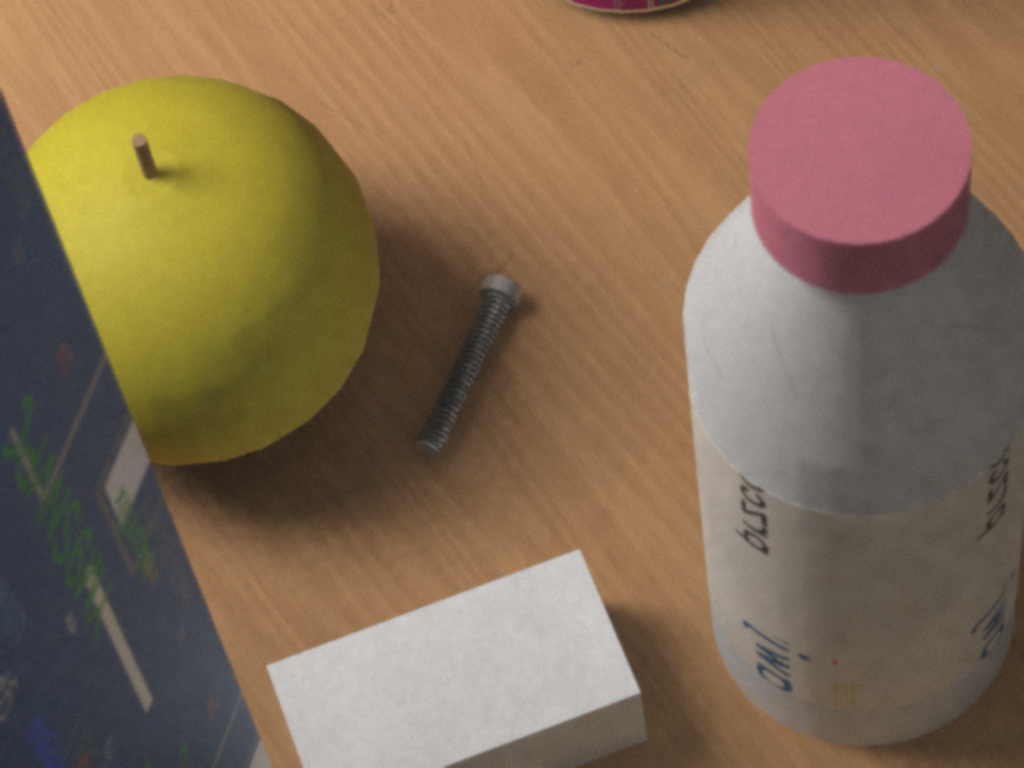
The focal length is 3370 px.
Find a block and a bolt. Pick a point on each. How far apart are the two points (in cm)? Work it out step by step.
Block: pixel (471, 682), depth ≈ 55.5 cm
Bolt: pixel (469, 360), depth ≈ 60.1 cm
Gap across the image ≈ 5.3 cm
Depth gap = 60.1 - 55.5 = 4.6 cm
Distance = √(gap across the image² + depth gap²) = √(5.3² + 4.6²) = 7.0 cm
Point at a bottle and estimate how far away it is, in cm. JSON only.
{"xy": [860, 410], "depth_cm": 47.1}
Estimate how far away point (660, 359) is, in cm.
60.4
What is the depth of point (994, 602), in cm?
53.8
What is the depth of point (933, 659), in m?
0.538
